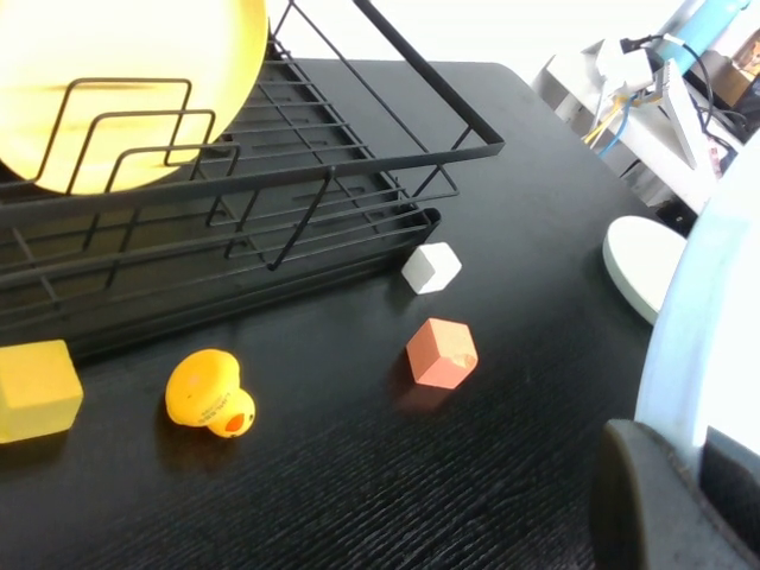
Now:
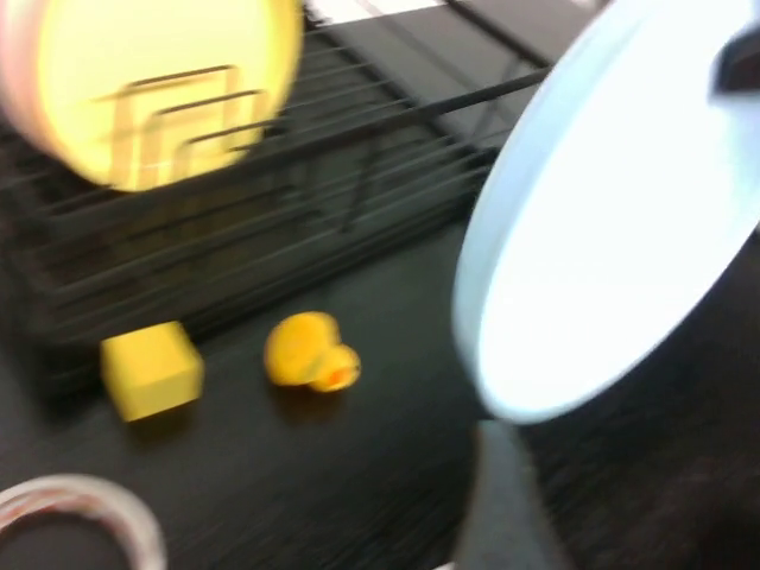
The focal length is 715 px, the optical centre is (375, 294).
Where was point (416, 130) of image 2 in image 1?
[359, 179]
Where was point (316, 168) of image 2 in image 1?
[253, 199]
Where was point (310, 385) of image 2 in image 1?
[209, 427]
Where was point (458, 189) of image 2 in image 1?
[392, 243]
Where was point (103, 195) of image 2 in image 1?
[26, 190]
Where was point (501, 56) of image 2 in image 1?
[454, 123]
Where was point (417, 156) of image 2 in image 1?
[357, 205]
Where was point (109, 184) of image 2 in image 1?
[35, 180]
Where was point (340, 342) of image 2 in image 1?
[242, 385]
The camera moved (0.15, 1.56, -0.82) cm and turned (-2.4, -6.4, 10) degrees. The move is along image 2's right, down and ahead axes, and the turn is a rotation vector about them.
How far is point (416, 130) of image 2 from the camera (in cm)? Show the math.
Match in image 1: (359, 179)
Lens distortion: small
Without the rotation = (359, 179) rotated by (2.4, 6.4, -10) degrees = (416, 145)
Shift in y = 145 - 130 = 15 px
Pixels from centre = 145 - 294 = -149 px
Depth = (focal length * move down - pixels from centre * move ahead) / shift = (715 * 1.56 - (-149) * (-0.82)) / 15 = (1115.4 - 122.18) / 15 = 993.22 / 15 = 66.2 cm
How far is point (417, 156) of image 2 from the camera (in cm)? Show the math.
Match in image 1: (357, 205)
Lens distortion: small
Without the rotation = (357, 205) rotated by (2.4, 6.4, -10) degrees = (419, 172)
Shift in y = 172 - 156 = 16 px
Pixels from centre = 172 - 294 = -122 px
Depth = (focal length * move down - pixels from centre * move ahead) / shift = (715 * 1.56 - (-122) * (-0.82)) / 16 = (1115.4 - 100.04) / 16 = 1015.36 / 16 = 63.5 cm
